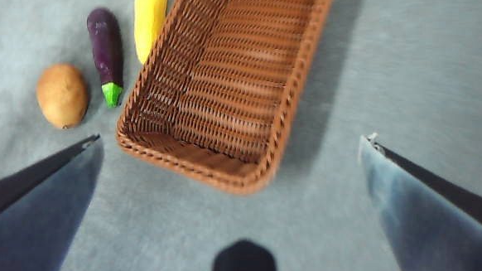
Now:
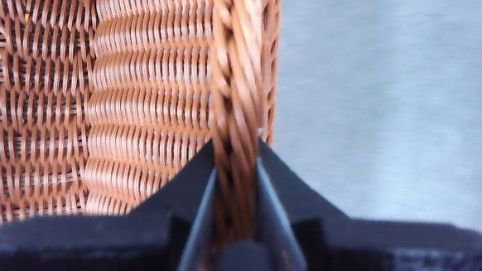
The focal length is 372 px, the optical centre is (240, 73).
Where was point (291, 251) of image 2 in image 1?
on the gripper
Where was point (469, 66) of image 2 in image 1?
out of view
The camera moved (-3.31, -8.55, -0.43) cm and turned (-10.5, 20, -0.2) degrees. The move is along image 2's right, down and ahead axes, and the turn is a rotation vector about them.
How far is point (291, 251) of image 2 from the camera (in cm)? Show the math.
In image 1: it moves with the camera, so can't triangulate
Depth by eye ≈ 7.7 cm
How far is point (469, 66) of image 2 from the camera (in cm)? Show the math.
In image 1: out of view, so can't triangulate
Depth by eye ≈ 41.6 cm
